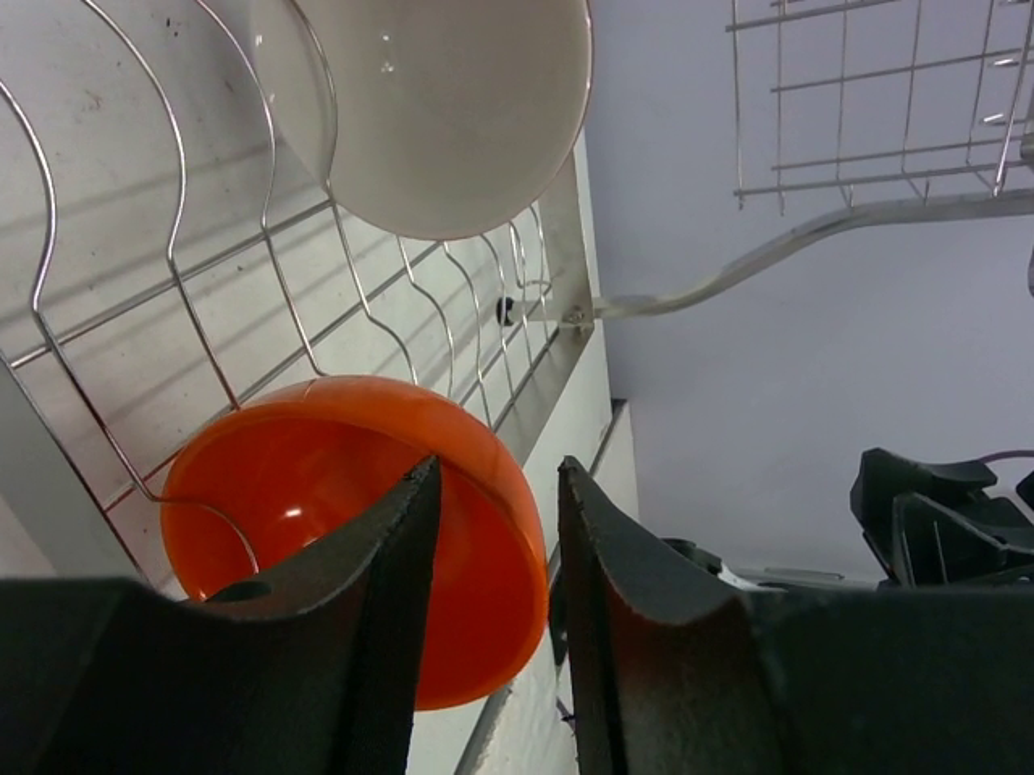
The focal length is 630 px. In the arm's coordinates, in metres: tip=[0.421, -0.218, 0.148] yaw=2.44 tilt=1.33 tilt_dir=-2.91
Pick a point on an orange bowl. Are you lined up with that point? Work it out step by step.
Orange bowl: pixel (296, 464)
Going straight down, the gripper lands at: (240, 483)
Offset right in the picture ≈ 0.013 m
Offset up in the picture ≈ 0.005 m
Picture right, in the arm's axes = (cos(yaw), sin(yaw)) = (cos(2.44), sin(2.44)) = (-0.764, 0.645)
Picture up, in the arm's axes = (-sin(yaw), cos(yaw)) = (-0.645, -0.764)
Move = offset right × picture right + offset up × picture up = 0.013 × (-0.764, 0.645) + 0.005 × (-0.645, -0.764) = (-0.013, 0.005) m
Target = tip + move = (0.421, -0.218) + (-0.013, 0.005) = (0.408, -0.213) m
Distance to move = √((-0.013)² + 0.005²) = 0.014 m
Lined up (within 0.02 m)? 0.014 < 0.02, so yes
